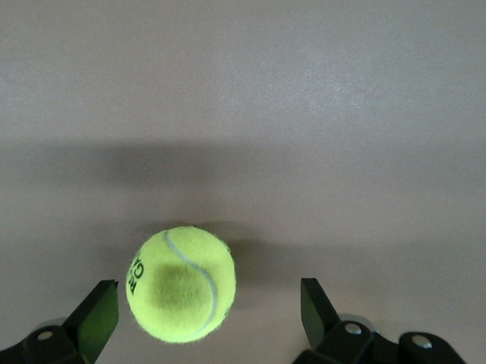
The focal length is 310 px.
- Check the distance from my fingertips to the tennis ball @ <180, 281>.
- 0.6 in.
